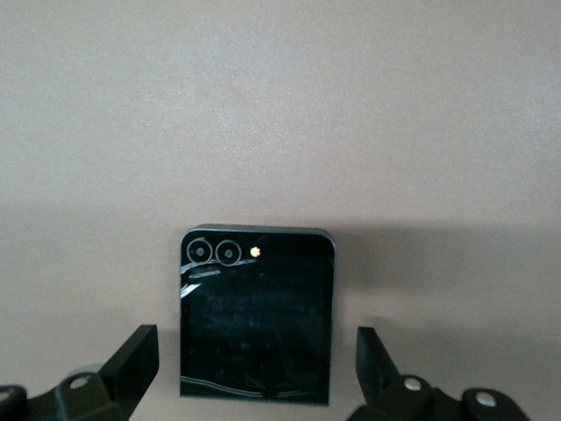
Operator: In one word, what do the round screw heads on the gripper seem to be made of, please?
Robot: Metal
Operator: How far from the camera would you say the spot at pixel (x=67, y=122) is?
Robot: approx. 6.7 inches
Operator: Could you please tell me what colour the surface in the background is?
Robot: The surface is a light greyish beige.
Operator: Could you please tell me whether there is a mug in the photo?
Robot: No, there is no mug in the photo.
